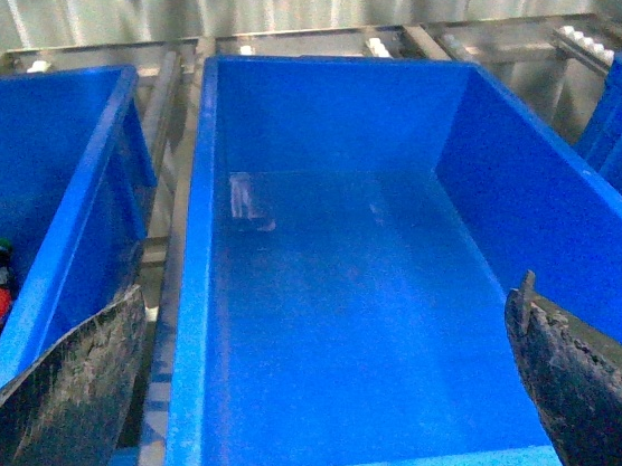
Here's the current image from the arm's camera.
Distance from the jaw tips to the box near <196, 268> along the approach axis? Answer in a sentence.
The axial distance from the jaws to the box near <196, 268> is 15.0 cm.
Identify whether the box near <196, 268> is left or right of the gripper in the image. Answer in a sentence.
To reach the box near <196, 268>, the hand has to go left.
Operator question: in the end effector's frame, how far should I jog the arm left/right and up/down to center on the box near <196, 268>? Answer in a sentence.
The alignment correction needed for the box near <196, 268> in the end effector's frame is 6.6 cm left and 10.8 cm down.
